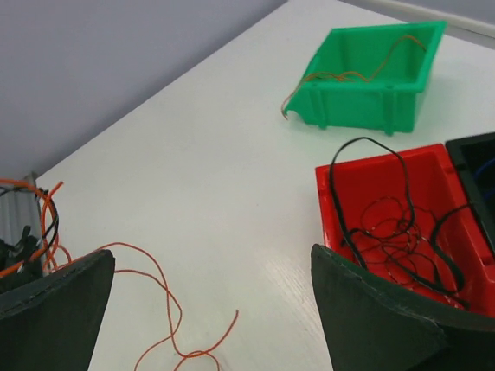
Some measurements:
Measure the gap from the fingertips to the green bin at pixel <386, 104>. (in m) Reply in plain English. That's about 0.347 metres.
